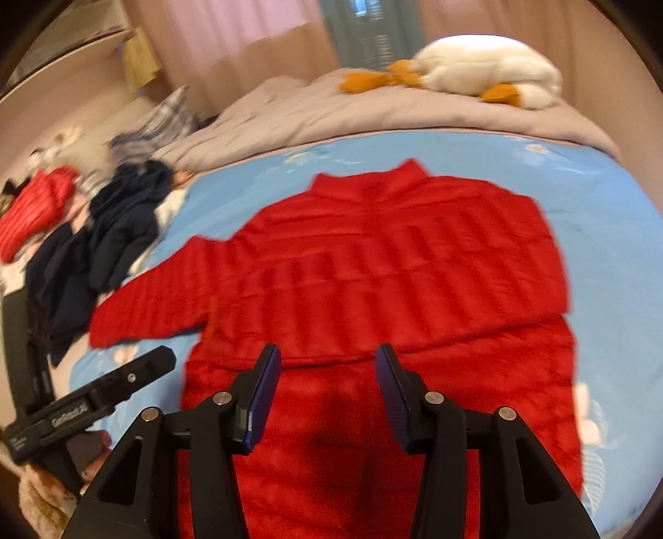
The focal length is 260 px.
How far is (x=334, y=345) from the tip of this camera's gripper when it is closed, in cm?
8.9

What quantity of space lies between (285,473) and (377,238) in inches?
9.85

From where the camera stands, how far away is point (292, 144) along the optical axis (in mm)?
622

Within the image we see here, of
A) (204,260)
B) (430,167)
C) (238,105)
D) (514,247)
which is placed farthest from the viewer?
(238,105)

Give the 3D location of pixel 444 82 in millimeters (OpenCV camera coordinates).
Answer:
(331, -587, 513)

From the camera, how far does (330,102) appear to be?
0.650 meters

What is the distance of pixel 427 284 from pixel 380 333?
0.210 ft

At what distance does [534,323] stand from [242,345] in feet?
0.925

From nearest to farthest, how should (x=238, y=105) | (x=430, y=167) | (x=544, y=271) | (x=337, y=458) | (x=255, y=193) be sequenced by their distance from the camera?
(x=337, y=458), (x=544, y=271), (x=430, y=167), (x=255, y=193), (x=238, y=105)

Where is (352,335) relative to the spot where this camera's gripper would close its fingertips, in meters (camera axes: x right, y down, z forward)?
(0.017, 0.007, 0.090)

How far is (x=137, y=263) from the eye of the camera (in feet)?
1.564

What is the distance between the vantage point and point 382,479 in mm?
143

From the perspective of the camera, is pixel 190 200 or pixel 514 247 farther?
pixel 190 200

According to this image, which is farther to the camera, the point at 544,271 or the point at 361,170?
the point at 361,170

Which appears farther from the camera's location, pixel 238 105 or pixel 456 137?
pixel 238 105

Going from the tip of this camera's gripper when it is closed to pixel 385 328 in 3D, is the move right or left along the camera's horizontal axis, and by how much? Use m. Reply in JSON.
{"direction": "right", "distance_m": 0.046}

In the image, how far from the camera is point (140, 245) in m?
0.482

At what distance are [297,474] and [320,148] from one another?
0.632 m

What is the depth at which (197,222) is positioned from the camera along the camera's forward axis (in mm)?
507

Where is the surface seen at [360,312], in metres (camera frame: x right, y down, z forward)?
(0.027, 0.025, 0.230)

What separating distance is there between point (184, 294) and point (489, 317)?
37.6 cm

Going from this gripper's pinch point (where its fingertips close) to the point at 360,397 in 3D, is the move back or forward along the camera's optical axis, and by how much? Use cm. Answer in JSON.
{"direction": "forward", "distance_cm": 6.1}

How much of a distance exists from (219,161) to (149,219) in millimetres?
312

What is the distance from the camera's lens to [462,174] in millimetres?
372

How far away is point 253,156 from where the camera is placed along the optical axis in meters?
0.667

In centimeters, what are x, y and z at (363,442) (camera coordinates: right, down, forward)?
(2.4, 11.8, 16.6)

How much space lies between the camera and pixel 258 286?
0.917 ft
